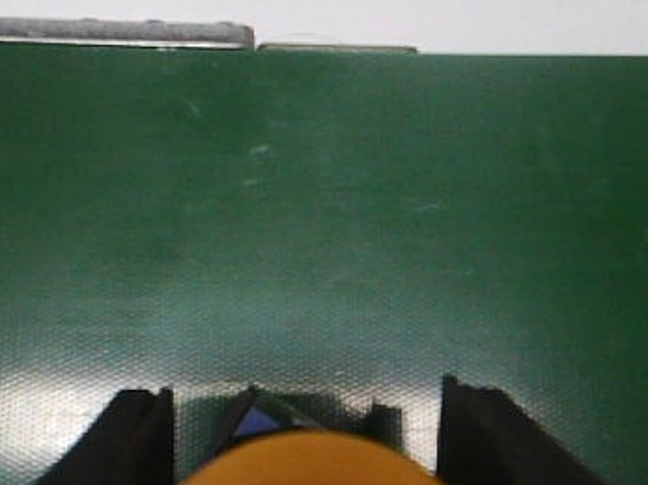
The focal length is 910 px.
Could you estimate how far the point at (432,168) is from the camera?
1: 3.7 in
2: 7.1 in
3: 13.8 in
2

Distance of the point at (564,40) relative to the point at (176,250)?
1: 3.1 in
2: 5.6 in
2

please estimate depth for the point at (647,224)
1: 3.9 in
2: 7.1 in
2

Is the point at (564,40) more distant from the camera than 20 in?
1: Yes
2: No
2

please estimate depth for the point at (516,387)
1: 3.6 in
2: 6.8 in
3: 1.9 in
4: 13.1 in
2

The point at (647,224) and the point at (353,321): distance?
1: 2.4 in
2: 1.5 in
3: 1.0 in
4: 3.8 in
1

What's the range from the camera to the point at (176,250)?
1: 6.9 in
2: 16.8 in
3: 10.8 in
1

